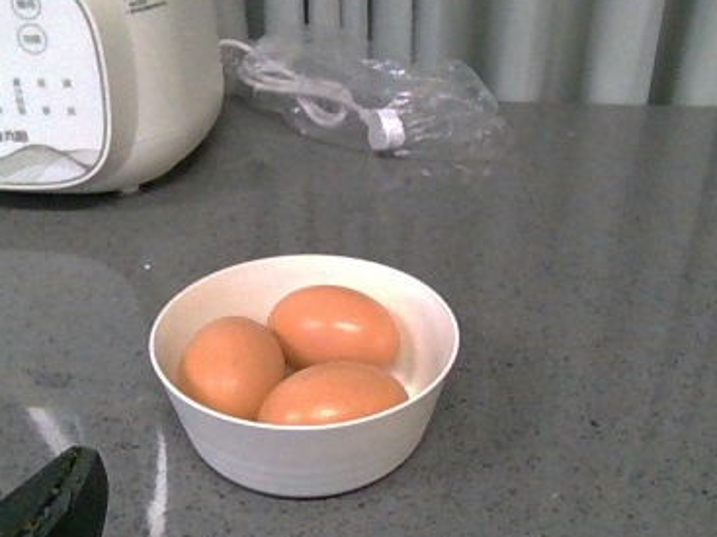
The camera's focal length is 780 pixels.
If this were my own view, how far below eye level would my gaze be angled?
approximately 29°

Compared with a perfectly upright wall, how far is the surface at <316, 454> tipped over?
approximately 15°

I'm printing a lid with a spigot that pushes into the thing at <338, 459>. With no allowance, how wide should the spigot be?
approximately 11 centimetres

